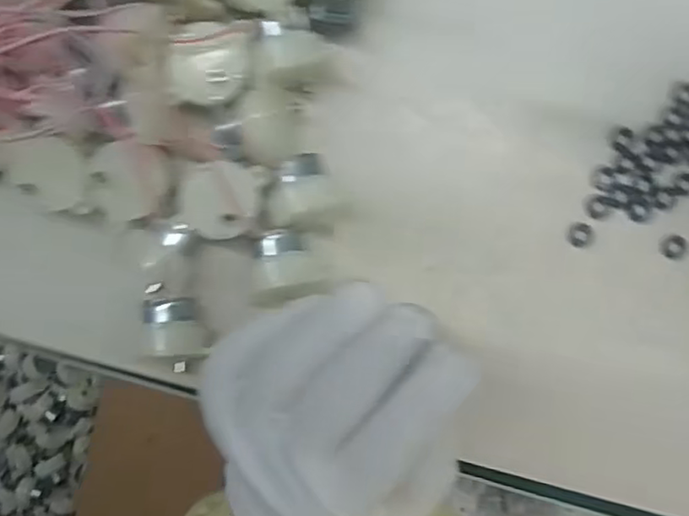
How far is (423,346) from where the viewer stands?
0.729 feet

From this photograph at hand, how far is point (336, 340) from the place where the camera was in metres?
0.231

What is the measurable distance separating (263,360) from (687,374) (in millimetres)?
190

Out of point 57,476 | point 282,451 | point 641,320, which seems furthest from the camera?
point 57,476

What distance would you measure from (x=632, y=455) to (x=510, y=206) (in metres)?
0.121

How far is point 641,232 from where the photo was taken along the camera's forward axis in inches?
11.26

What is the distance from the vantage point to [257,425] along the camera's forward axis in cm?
24.1

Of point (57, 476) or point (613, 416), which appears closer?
point (613, 416)

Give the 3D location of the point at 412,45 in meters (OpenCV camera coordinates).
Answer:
(0.030, -0.095, 0.292)

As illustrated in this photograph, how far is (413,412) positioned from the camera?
8.91 inches

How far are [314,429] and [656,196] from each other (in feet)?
0.586

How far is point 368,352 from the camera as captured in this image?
0.227 meters

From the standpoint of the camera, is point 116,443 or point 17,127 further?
point 116,443

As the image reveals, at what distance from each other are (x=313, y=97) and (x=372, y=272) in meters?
0.081

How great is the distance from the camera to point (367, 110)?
0.285 meters

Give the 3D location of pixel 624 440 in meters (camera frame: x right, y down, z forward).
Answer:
(0.123, 0.080, 0.286)

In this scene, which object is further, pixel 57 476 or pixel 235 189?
pixel 57 476

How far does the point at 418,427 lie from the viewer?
0.745ft

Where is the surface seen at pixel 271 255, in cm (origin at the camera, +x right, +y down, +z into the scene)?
(-3.0, -0.1, 26.9)

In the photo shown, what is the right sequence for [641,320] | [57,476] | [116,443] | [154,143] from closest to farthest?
[154,143] → [641,320] → [116,443] → [57,476]

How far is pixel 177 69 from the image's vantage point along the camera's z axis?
0.259m

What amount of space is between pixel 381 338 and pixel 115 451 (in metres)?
0.403

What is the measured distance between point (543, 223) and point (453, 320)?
0.058m
